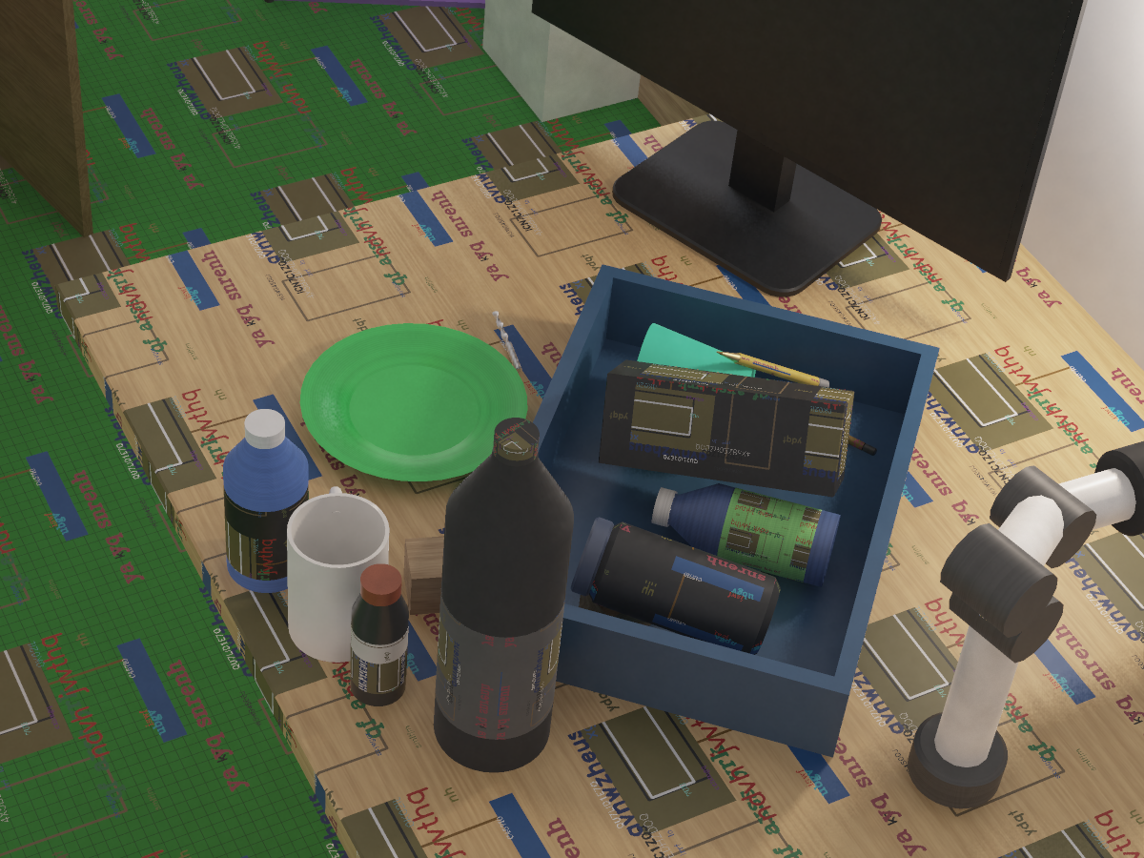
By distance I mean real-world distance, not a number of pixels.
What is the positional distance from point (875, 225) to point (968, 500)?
348 mm

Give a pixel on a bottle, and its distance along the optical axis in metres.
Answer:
(378, 638), 1.697 metres

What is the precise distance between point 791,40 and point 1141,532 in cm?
56.8

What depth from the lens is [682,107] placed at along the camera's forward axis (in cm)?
325.4

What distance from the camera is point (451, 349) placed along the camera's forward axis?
2024 millimetres

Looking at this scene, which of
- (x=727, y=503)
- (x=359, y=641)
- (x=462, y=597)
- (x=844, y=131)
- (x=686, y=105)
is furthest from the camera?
(x=686, y=105)

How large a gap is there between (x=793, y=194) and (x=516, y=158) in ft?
3.565

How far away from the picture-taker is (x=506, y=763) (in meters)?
1.712

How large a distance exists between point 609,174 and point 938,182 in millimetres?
353

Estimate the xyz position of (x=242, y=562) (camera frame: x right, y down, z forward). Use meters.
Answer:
(-0.256, 0.104, 1.806)

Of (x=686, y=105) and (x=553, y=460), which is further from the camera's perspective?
(x=686, y=105)

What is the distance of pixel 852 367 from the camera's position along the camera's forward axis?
2003mm

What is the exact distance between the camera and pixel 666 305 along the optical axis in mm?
2015

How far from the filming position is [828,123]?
81.70 inches

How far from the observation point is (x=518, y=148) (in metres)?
3.271

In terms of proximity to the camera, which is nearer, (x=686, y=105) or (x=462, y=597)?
(x=462, y=597)

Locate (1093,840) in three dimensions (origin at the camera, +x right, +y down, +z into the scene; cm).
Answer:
(38.6, 30.4, 171.6)

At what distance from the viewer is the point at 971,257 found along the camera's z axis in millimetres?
2043
